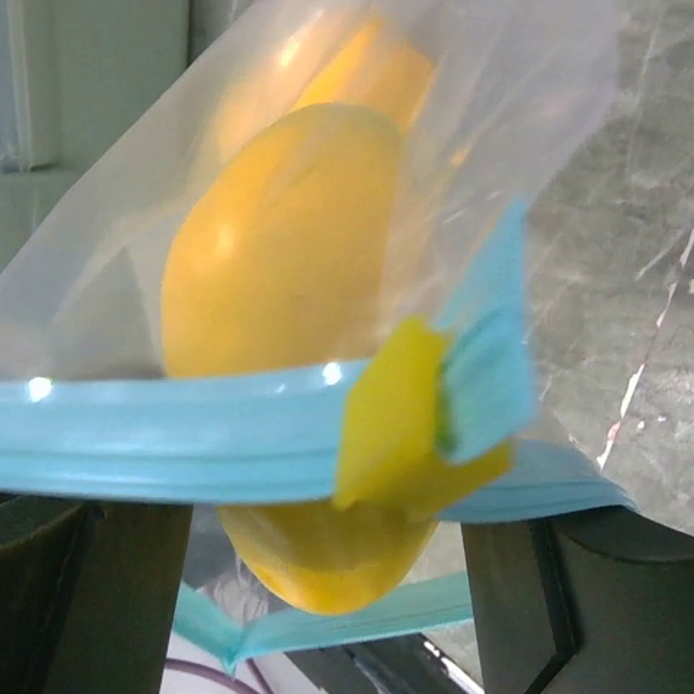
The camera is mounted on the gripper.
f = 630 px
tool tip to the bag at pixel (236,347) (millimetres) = 47
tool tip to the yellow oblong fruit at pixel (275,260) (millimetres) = 52
